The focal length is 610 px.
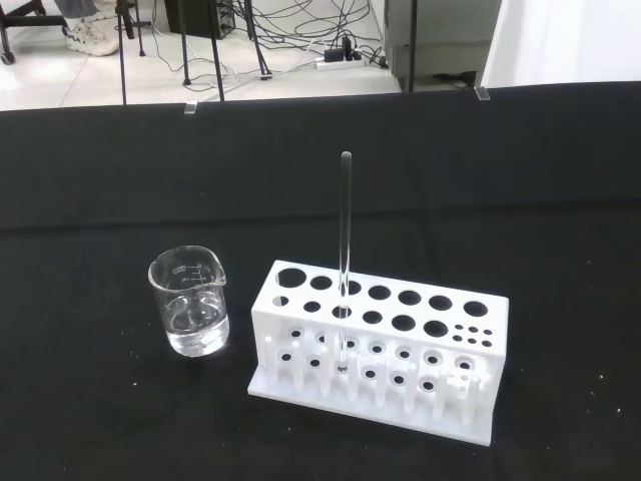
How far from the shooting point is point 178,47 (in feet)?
9.797

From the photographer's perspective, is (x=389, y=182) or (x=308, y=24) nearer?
(x=389, y=182)

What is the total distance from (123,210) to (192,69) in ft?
7.026

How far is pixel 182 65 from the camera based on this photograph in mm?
2827

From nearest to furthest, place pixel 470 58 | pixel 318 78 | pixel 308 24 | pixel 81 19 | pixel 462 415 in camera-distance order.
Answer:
1. pixel 462 415
2. pixel 470 58
3. pixel 318 78
4. pixel 81 19
5. pixel 308 24

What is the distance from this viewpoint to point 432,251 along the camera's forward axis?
746 mm

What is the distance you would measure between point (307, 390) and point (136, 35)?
290.1 cm

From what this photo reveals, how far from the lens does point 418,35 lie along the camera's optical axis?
2396 mm

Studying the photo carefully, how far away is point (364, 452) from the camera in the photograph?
545mm

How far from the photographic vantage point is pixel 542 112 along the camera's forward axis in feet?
3.262

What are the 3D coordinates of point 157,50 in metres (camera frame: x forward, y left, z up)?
(2.965, 0.797, 0.920)

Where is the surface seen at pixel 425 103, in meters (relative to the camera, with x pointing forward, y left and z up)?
(1.027, -0.170, 0.231)

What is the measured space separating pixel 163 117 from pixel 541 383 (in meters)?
0.719

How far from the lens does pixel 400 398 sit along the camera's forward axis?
0.580m

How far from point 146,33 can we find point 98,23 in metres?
0.249

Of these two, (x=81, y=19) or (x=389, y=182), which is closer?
(x=389, y=182)

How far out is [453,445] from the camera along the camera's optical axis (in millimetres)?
549

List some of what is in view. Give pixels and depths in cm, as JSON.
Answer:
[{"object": "white test tube rack", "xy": [386, 346], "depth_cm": 54.6}]
